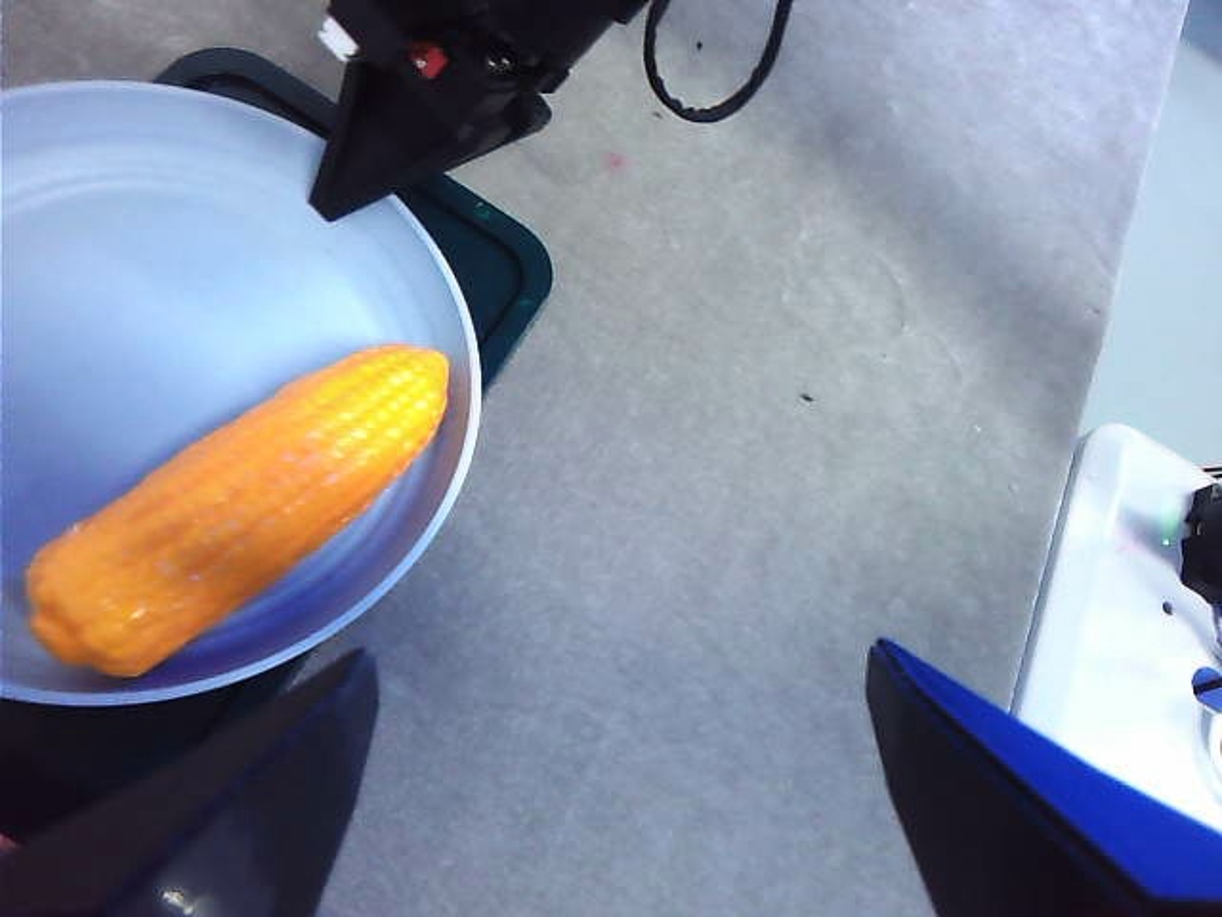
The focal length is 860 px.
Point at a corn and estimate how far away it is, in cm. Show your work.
Position in the image: (256, 495)
Edge pixels: (201, 439), (290, 568)
Apparent size = √((290 − 201)² + (568 − 439)²) = 157 px
Physical size ≈ 4.5 cm
Distance from the camera = focal length × physical size / apparent size = 860 × 4.5 / 157 = 24.6 cm
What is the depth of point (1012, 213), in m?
0.46
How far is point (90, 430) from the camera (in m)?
0.28
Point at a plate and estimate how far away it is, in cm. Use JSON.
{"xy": [176, 277], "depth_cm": 30.2}
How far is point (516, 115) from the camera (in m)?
0.28
